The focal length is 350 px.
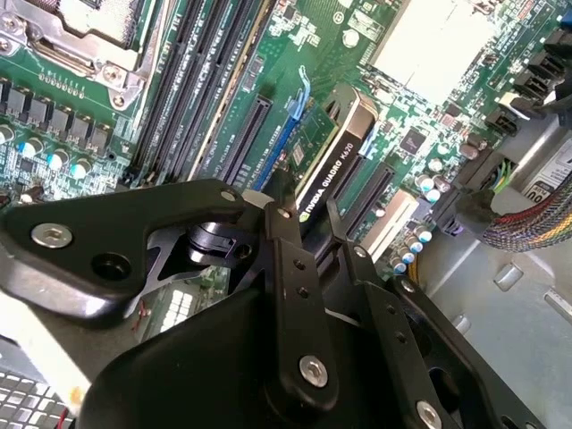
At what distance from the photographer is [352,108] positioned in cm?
12.5

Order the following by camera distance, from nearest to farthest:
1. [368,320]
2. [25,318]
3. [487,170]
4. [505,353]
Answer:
[25,318] → [368,320] → [505,353] → [487,170]

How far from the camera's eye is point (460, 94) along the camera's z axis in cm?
19.3

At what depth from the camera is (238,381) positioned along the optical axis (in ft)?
0.205

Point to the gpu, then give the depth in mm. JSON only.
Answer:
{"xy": [339, 161], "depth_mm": 132}

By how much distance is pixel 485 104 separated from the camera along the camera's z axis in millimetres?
196

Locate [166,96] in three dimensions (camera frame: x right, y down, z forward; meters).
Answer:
(-0.062, -0.062, 0.184)

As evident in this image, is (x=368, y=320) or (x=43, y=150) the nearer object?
(x=368, y=320)

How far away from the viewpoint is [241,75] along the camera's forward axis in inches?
7.17

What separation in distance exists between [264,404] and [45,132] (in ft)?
0.644

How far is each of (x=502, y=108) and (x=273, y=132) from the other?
0.130 m

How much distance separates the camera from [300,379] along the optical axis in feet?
0.199

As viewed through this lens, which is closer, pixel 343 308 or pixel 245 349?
pixel 245 349

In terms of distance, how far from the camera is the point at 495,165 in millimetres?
188

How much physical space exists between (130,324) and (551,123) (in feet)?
0.716

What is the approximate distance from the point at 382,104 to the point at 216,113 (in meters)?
0.091

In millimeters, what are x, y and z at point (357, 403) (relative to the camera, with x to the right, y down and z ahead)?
(14, 37, 69)

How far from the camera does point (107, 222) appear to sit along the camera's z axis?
0.075m
